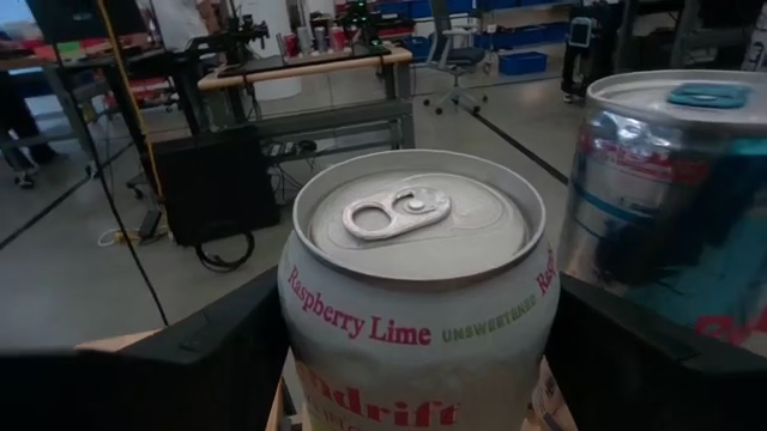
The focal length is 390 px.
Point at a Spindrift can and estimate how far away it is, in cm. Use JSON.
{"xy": [420, 281], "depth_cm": 7.2}
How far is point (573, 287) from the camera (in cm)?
8.9
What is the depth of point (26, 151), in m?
3.392
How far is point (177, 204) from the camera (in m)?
2.039
